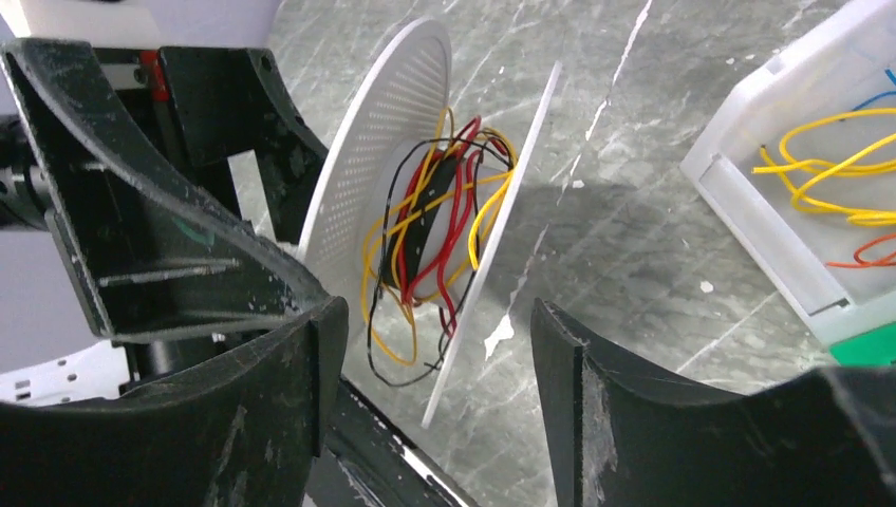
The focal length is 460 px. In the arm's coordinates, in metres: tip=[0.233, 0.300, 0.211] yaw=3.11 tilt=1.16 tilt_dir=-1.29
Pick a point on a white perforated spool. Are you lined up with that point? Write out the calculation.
White perforated spool: at (399, 102)
Where the gripper would land if it went straight down: (620, 325)
Gap right in the picture ≈ -0.029 m
Gap up in the picture ≈ 0.086 m
Picture right, in the arm's axes = (cos(yaw), sin(yaw)) = (cos(3.11), sin(3.11)) = (-1.000, 0.032)
Picture up, in the arm's axes = (-sin(yaw), cos(yaw)) = (-0.032, -1.000)
Move = gap right × picture right + gap up × picture up = -0.029 × (-1.000, 0.032) + 0.086 × (-0.032, -1.000) = (0.026, -0.087) m
Target = tip + move = (0.233, 0.300) + (0.026, -0.087) = (0.259, 0.213) m
Distance to move = √(0.026² + (-0.087)²) = 0.091 m
Lined up (within 0.02 m)? 0.091 ≥ 0.02, so no
